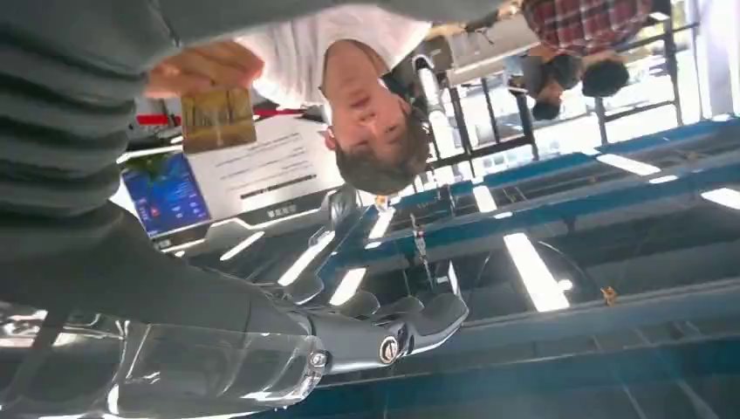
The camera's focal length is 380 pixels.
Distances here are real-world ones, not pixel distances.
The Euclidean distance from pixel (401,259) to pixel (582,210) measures 1.87m.
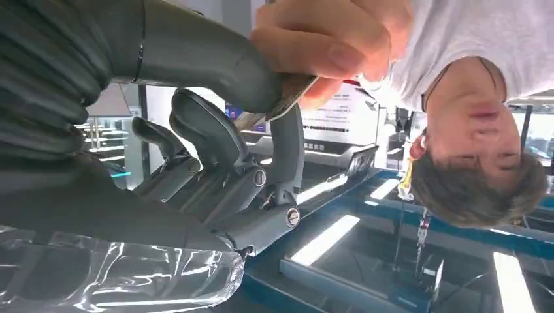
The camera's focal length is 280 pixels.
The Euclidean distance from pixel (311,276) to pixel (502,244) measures 2.31m.
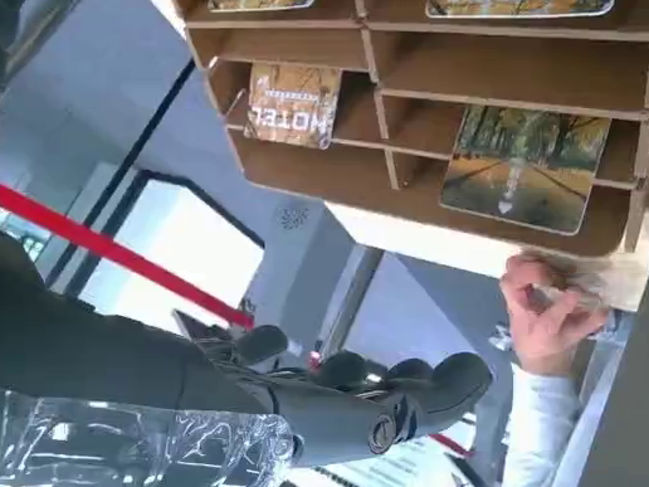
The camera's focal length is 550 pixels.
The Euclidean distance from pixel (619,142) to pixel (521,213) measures 0.04m.
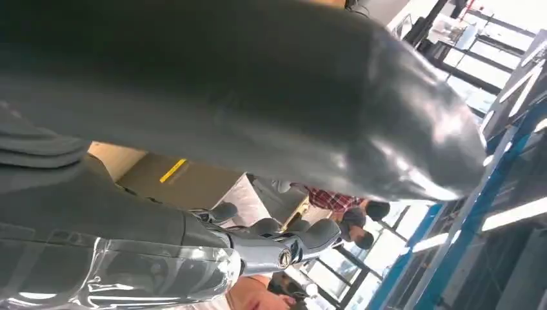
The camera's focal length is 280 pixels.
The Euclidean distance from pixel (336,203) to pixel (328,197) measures 0.07m.
